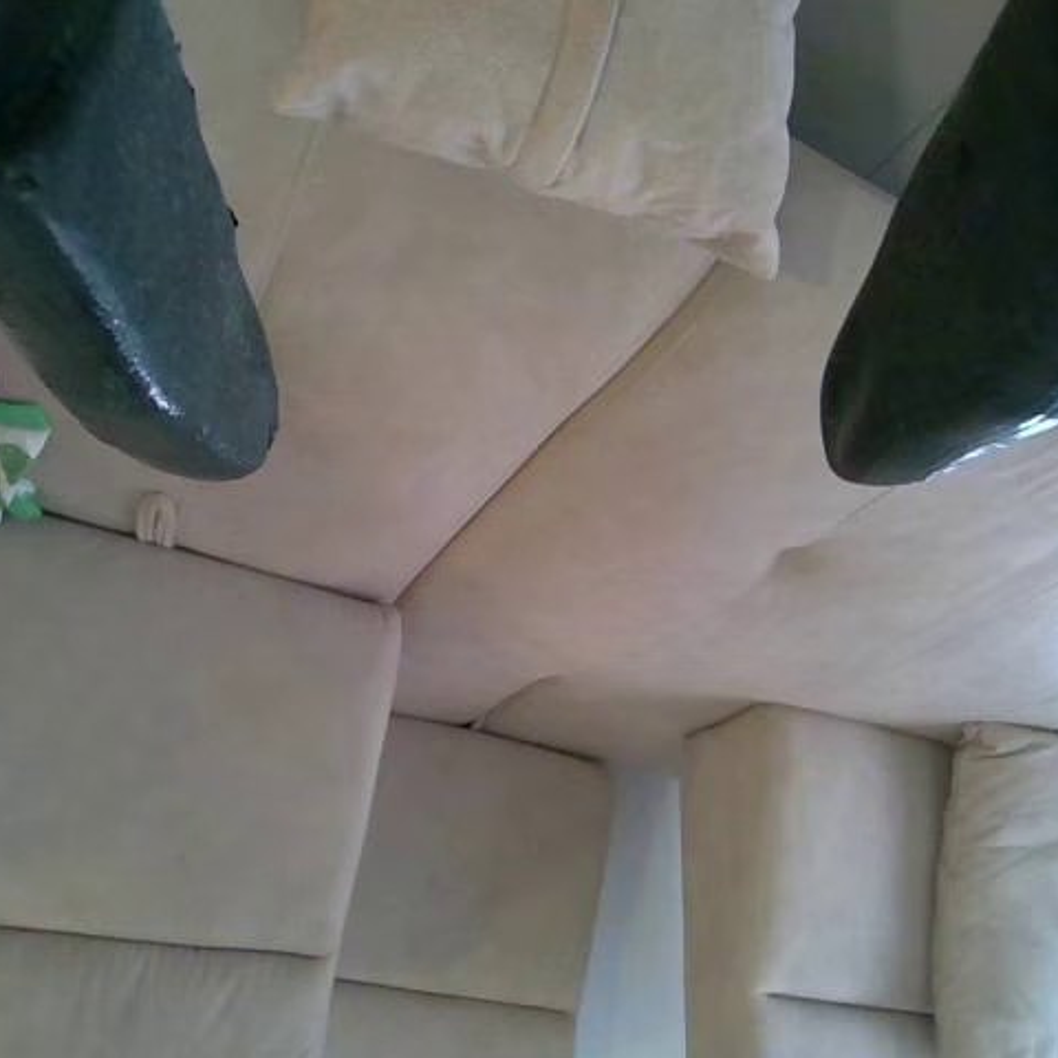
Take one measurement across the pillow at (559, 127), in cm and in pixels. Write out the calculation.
Physical size ≈ 24.6 cm
Edges: (284, 113), (788, 139)
Apparent size = √((788 − 284)² + (139 − 113)²) = 505 px
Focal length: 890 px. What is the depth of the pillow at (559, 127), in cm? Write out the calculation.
Distance = focal length × physical size / apparent size = 890 × 24.6 / 505 = 43.4 cm
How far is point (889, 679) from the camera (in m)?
1.108
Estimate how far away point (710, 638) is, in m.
1.039
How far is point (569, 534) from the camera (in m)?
0.894
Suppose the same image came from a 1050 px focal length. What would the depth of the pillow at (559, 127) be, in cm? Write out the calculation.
Distance = focal length × physical size / apparent size = 1050 × 24.6 / 505 = 51.1 cm
